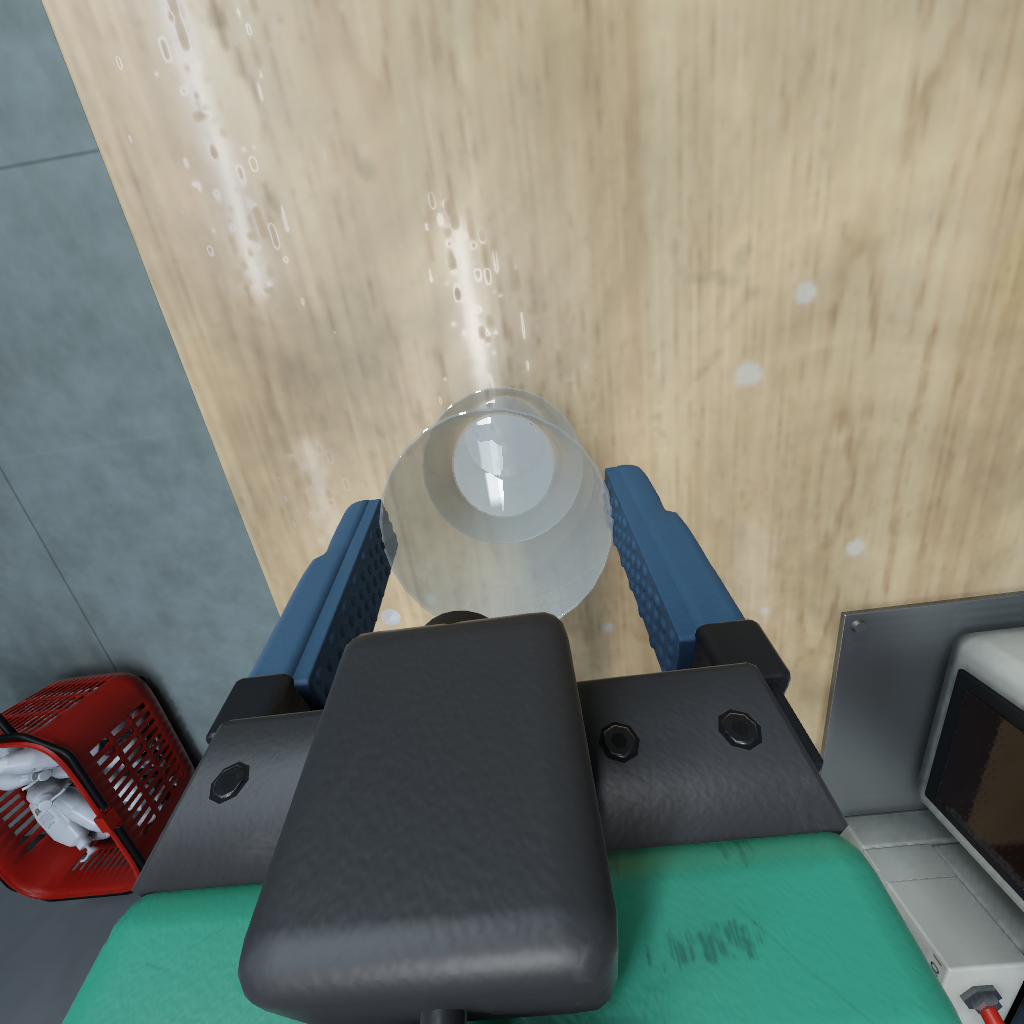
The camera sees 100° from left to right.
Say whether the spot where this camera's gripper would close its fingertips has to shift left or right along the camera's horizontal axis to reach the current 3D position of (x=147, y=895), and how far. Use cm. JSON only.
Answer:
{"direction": "left", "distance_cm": 3.5}

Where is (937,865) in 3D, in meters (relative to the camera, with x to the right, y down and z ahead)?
(0.314, 0.261, 0.316)

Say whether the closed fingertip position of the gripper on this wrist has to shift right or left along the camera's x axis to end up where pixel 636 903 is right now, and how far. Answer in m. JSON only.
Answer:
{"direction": "right", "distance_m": 0.016}

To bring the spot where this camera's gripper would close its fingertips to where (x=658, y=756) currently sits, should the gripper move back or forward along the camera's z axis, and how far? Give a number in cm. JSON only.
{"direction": "back", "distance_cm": 7.8}

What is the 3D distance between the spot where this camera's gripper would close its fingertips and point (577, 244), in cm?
16.5

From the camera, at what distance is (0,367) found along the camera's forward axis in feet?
3.510

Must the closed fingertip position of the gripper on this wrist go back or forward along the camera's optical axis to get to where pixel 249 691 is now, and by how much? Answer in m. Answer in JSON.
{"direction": "back", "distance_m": 0.055}

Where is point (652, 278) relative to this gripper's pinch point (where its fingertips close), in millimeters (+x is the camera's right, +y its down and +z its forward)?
(78, -120, 94)

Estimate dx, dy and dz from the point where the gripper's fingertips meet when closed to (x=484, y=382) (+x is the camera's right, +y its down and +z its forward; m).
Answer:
(-0.011, -0.071, 0.112)

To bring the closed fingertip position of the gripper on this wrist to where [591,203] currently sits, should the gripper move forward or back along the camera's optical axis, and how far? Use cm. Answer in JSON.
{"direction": "forward", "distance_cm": 8.3}

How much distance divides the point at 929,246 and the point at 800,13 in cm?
12.3

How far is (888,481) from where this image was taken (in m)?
0.260

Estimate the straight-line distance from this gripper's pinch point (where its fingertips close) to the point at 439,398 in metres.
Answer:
0.136

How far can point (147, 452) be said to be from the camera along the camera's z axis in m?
1.145

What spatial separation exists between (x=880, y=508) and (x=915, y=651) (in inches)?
4.62

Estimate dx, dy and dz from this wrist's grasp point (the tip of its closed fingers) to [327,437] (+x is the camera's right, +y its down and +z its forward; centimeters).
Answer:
(-10.3, -4.2, 12.3)

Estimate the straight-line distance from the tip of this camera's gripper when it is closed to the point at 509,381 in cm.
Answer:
13.3

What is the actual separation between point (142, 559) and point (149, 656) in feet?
1.171

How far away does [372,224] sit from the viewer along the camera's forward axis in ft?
0.700

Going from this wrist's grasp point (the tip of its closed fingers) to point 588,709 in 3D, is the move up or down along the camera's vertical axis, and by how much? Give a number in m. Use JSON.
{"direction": "down", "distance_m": 0.027}
